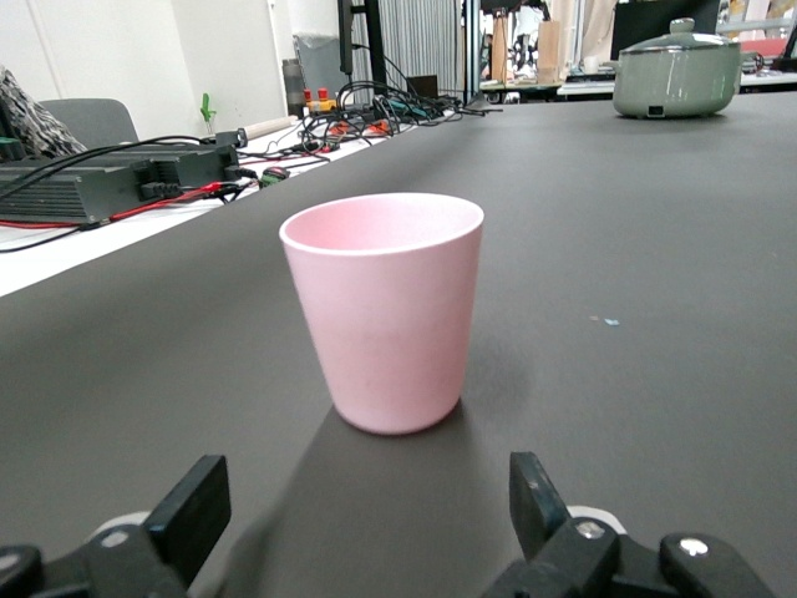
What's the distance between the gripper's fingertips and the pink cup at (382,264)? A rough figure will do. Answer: 8 centimetres
